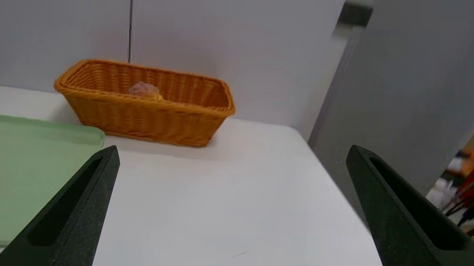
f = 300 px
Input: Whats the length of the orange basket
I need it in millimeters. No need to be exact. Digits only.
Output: 267
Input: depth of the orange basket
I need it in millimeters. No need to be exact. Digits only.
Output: 495
